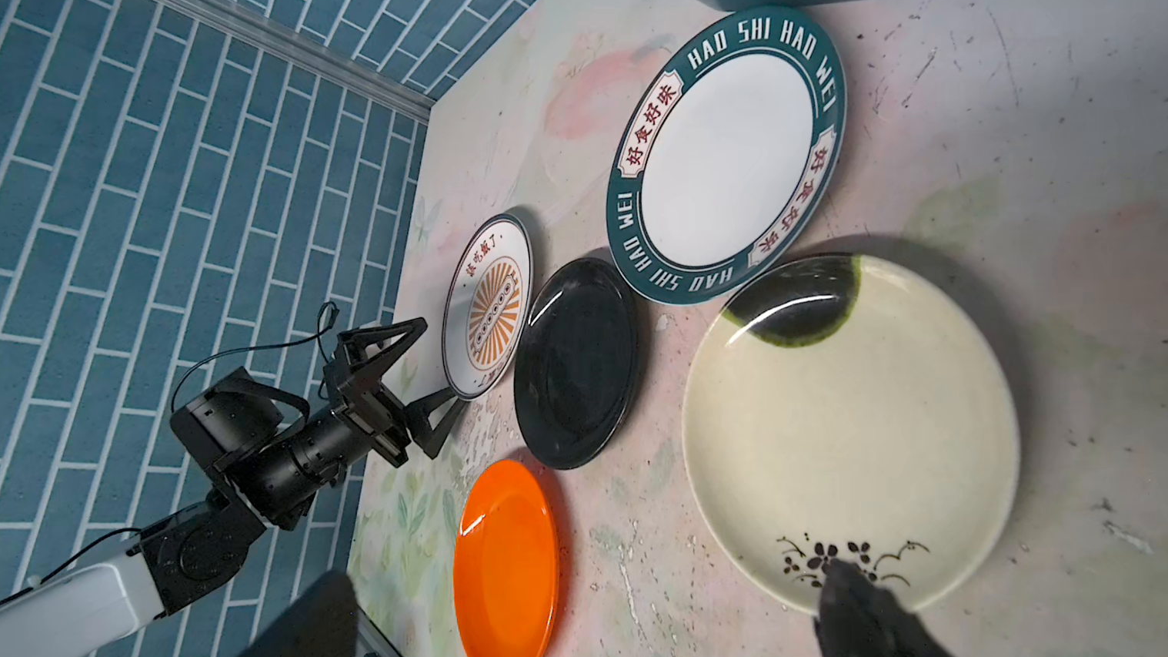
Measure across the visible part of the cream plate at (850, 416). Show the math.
Actual size ≈ 14.8 cm
Edge pixels: (683, 437), (1017, 427)
Size in pixels = √((1017 − 683)² + (437 − 427)²) = 334 px
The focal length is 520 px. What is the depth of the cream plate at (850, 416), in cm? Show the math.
Depth = focal length × actual size / size in pixels = 520 × 14.8 / 334 = 23.0 cm
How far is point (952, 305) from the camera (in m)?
0.207
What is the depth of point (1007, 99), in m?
0.223
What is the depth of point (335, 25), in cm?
77.2
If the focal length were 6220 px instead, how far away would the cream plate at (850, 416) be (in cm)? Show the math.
Depth = focal length × actual size / size in pixels = 6220 × 14.8 / 334 = 275.6 cm
